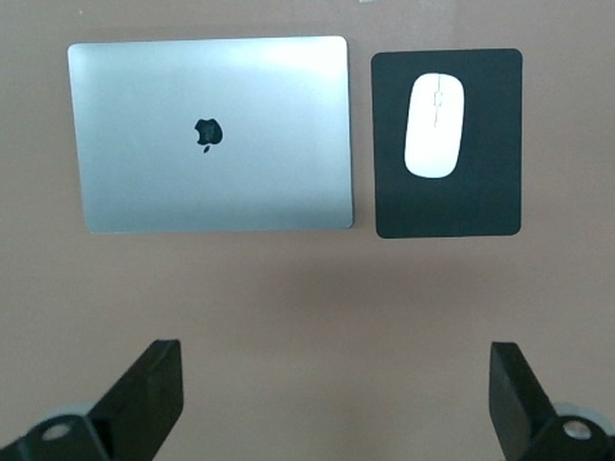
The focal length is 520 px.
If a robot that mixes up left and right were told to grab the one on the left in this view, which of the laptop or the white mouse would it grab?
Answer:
The white mouse
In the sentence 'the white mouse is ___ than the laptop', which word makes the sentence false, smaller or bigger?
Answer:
Bigger
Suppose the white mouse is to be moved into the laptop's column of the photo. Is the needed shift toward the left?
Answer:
Yes
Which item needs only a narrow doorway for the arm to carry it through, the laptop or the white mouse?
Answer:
The white mouse
